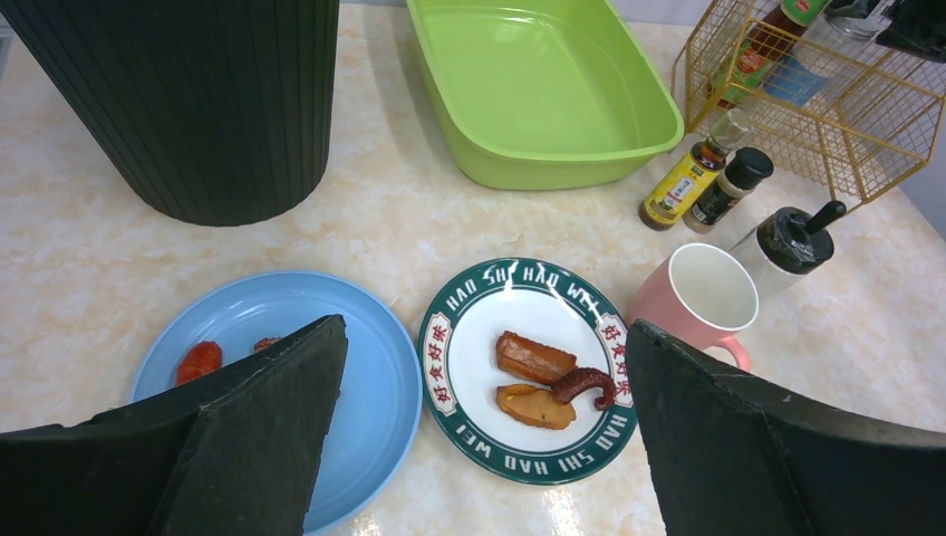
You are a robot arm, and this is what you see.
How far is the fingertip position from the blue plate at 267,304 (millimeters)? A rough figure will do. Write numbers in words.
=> two hundred ninety-eight millimetres
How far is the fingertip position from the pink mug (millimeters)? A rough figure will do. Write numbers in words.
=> three hundred forty-six millimetres
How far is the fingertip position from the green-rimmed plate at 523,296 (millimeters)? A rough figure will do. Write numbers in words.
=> three hundred eleven millimetres
